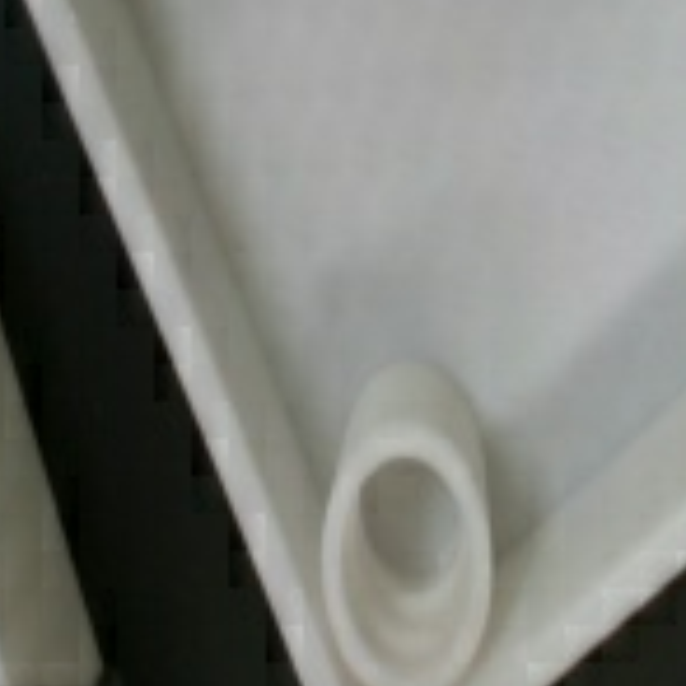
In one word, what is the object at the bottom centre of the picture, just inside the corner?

Tube

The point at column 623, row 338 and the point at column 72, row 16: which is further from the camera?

Between the point at column 72, row 16 and the point at column 623, row 338, the one that lies farther from the camera is the point at column 623, row 338.

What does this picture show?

A close-up of a pale, raised-edge panel with a short hollow tube standing in its corner, set against a dark background.

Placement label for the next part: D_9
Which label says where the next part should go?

The next part should go to D_9.

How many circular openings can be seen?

Just one

